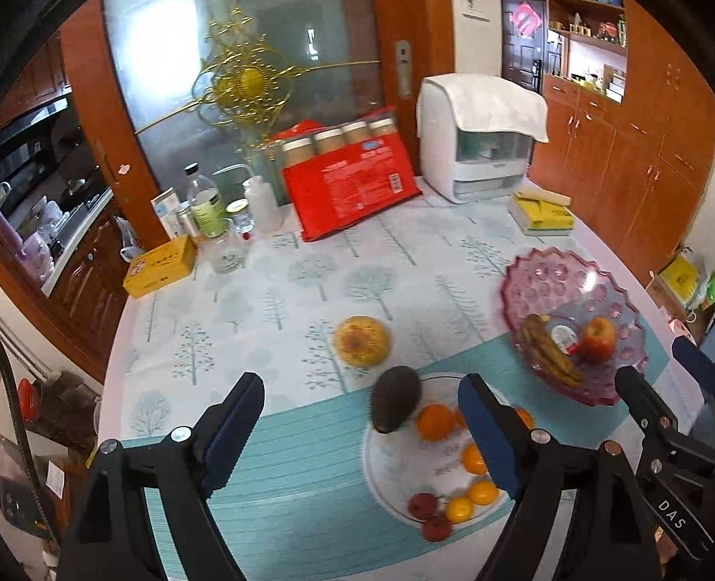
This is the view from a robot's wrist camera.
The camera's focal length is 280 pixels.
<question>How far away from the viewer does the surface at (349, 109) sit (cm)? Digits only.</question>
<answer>60.5</answer>
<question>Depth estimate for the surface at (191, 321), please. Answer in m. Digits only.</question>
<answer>0.458</answer>
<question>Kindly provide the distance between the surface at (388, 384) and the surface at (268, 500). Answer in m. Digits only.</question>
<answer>0.208</answer>
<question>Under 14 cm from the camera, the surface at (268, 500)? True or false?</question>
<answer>false</answer>
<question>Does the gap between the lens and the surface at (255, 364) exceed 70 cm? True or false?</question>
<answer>false</answer>
